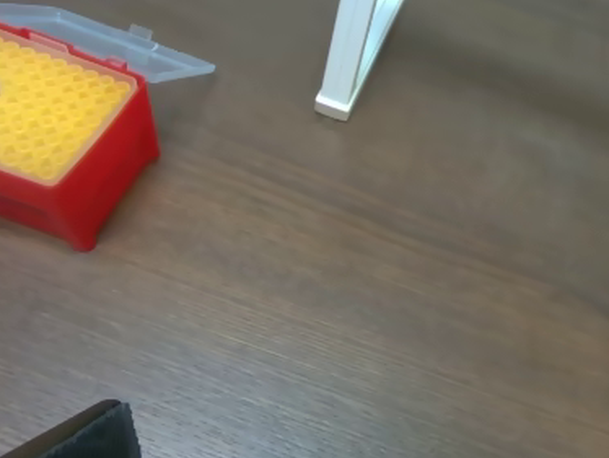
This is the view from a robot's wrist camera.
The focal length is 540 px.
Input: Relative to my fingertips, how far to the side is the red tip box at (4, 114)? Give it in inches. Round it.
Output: 8 left
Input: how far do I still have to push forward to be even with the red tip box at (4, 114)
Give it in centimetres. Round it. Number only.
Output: 18
